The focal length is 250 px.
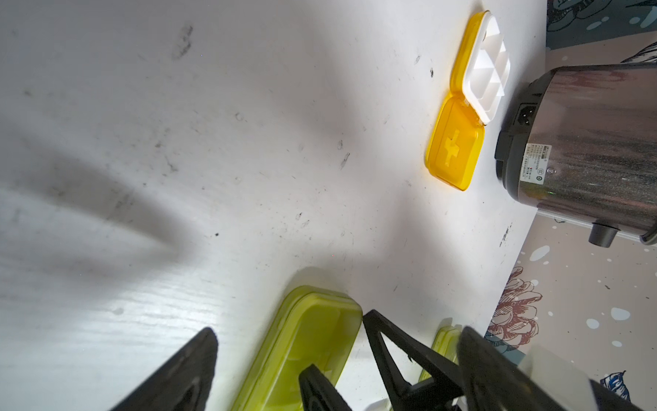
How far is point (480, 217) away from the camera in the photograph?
386mm

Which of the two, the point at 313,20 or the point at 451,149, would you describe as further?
the point at 451,149

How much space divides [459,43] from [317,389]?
267 millimetres

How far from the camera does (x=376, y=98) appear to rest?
0.530 ft

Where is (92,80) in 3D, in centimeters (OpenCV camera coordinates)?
(-7.4, -3.7, 7.9)

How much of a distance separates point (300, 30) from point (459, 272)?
0.398 meters

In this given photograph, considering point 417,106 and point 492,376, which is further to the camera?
point 417,106

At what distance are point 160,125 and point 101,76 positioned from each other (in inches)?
0.77

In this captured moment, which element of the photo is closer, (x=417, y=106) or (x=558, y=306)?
(x=417, y=106)

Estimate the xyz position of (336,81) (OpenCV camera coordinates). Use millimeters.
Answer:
(5, -65, 137)

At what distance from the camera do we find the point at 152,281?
0.107 m

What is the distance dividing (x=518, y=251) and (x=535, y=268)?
0.101 metres

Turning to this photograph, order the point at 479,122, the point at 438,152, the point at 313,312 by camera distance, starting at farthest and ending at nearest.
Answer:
1. the point at 479,122
2. the point at 438,152
3. the point at 313,312

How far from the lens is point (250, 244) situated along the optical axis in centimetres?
13.2

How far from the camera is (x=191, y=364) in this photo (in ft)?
0.268

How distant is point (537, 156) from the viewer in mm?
301

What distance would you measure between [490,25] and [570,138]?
0.565 feet

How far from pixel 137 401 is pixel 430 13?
24.0 centimetres

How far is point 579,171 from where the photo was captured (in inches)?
10.95

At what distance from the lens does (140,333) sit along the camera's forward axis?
110mm

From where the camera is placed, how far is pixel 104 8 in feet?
0.248

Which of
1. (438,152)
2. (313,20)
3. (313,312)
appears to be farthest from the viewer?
(438,152)

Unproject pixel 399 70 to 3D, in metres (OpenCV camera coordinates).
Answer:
(0.049, -0.088, 0.169)
